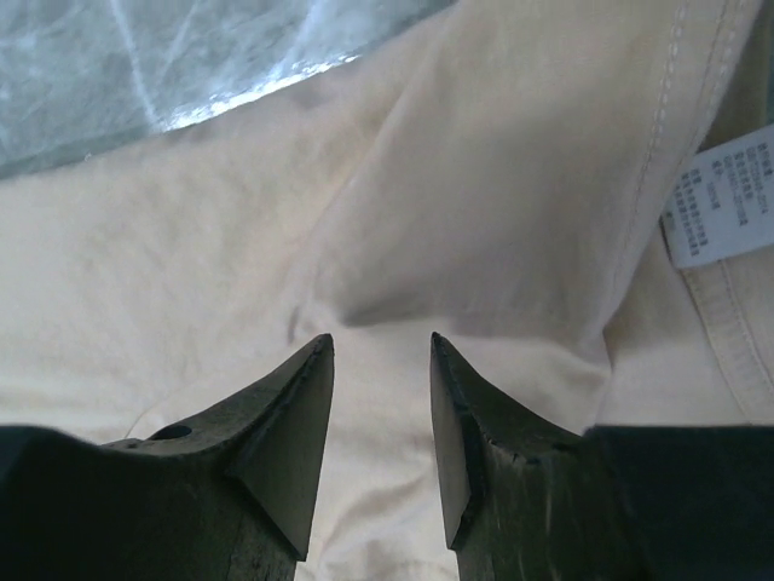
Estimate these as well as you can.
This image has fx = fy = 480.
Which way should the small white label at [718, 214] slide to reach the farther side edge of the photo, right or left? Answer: left
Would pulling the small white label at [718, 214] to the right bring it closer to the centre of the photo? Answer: no
